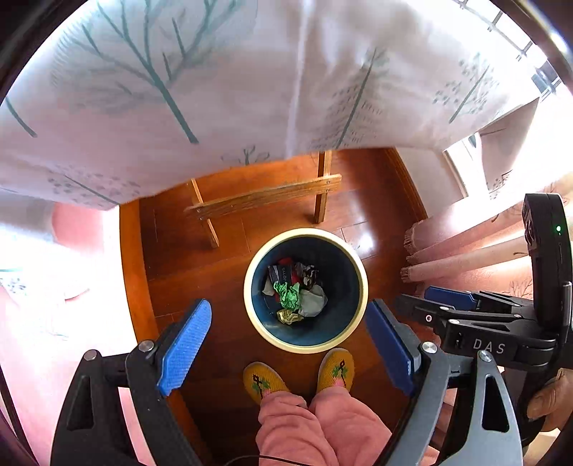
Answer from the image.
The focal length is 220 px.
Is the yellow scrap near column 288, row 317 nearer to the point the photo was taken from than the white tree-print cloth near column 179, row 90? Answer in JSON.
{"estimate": false}

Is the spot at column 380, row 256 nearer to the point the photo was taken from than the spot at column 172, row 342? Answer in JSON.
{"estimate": false}

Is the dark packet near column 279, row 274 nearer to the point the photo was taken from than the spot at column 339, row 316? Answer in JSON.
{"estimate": false}

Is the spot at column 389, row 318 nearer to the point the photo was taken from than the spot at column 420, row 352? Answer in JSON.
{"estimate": false}

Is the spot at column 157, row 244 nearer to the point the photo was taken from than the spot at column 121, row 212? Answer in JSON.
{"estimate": false}

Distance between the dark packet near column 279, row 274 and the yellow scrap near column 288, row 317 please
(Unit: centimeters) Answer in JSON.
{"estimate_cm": 12.1}

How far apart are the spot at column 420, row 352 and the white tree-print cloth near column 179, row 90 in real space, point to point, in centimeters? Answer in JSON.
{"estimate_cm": 15.4}

